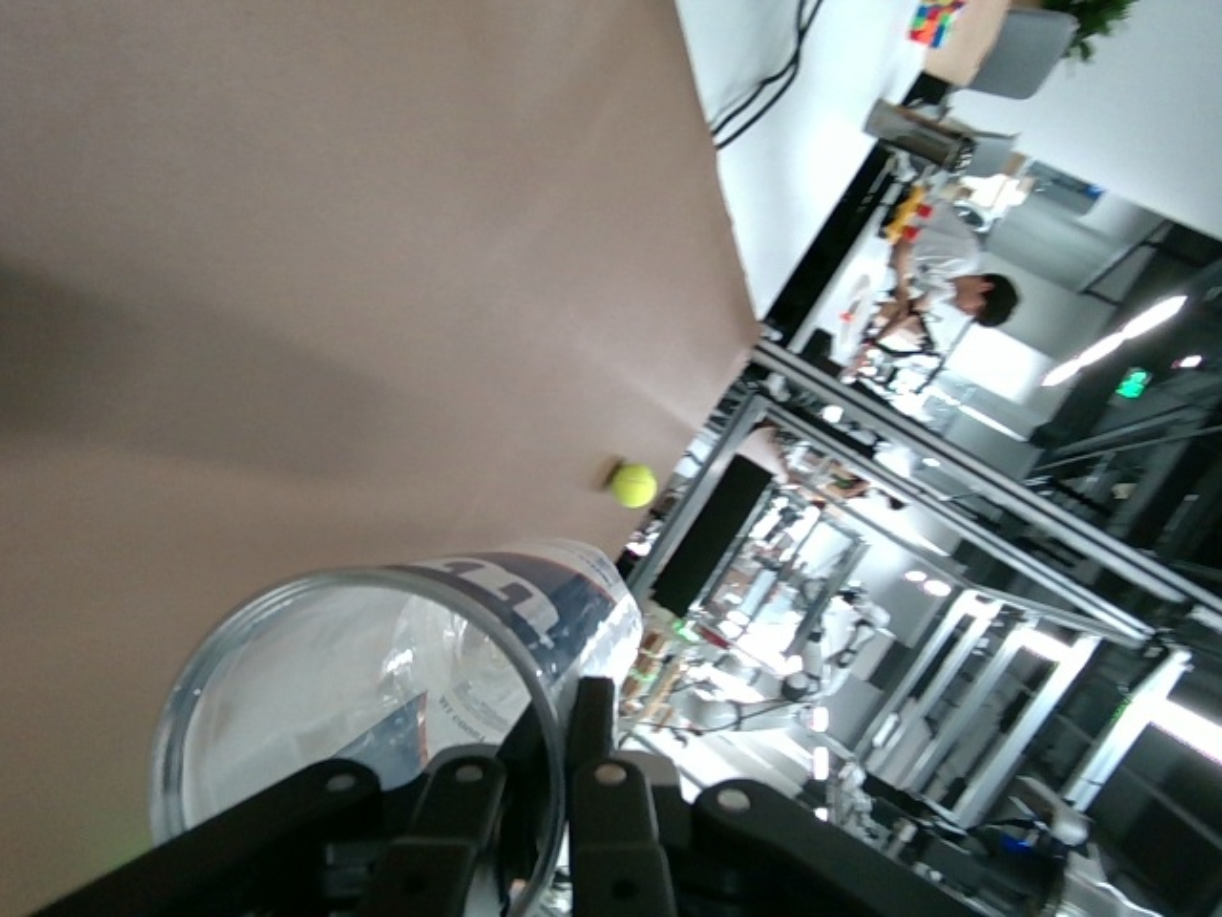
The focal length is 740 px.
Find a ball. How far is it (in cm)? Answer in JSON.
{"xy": [634, 486], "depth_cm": 111.5}
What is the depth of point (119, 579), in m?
0.397
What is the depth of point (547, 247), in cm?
59.2
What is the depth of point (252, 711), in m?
0.163
